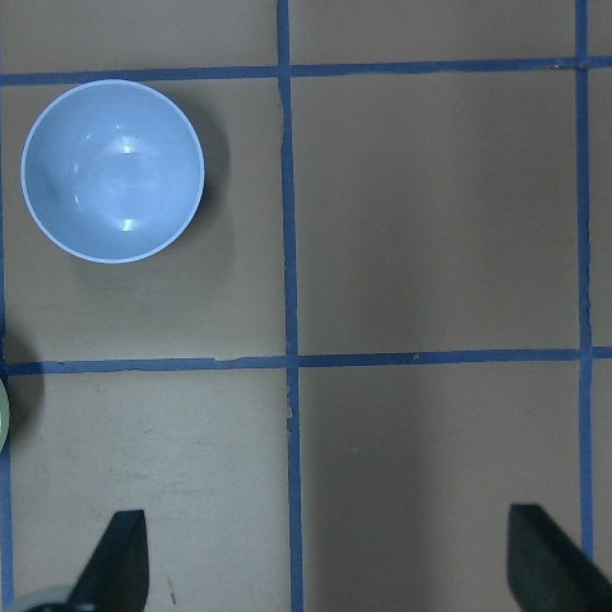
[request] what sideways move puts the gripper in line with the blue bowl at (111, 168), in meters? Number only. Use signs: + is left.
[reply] +0.151
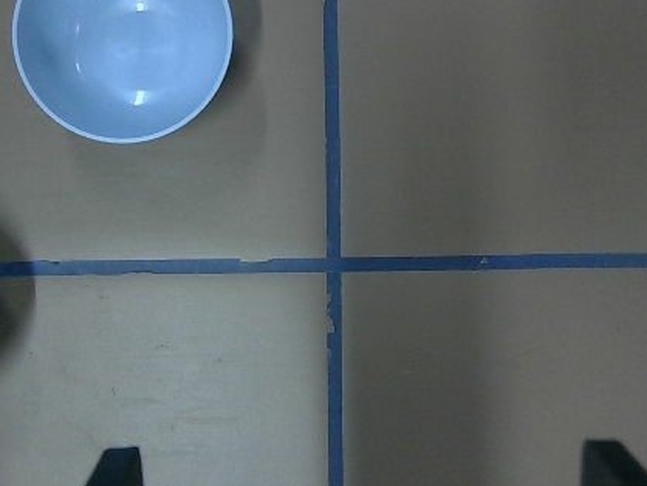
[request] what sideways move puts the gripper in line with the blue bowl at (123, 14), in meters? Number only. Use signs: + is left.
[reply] +0.136
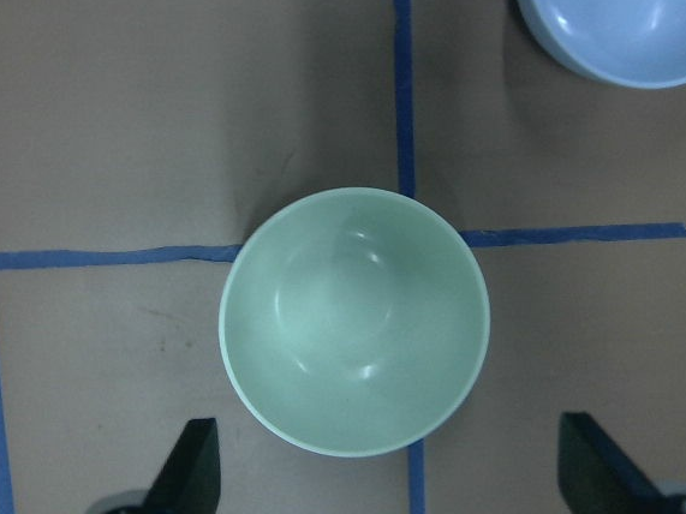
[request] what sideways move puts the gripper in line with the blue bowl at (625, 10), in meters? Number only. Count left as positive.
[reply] -0.152
